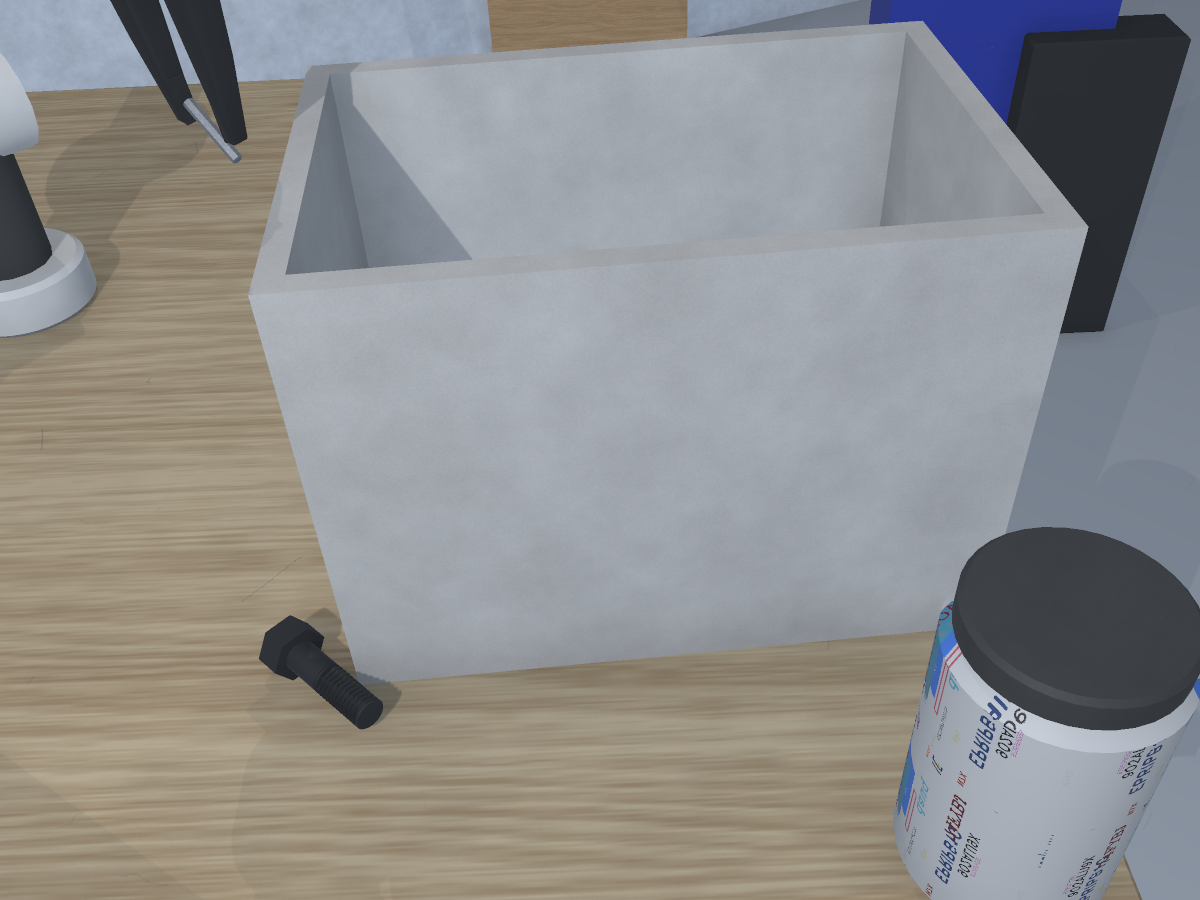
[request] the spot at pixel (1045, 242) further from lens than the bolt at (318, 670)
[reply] No
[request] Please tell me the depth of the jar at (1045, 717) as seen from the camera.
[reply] Around 357 millimetres.
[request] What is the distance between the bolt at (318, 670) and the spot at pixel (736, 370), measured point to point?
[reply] Around 241 millimetres, point to point.
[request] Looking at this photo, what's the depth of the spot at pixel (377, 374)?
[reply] 428 millimetres, roughly.
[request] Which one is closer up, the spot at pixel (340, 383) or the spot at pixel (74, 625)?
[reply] The spot at pixel (340, 383) is nearer the lens.
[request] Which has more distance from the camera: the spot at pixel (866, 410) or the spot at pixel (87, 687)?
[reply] That would be the spot at pixel (87, 687).
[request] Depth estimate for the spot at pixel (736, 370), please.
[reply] Roughly 442 millimetres.
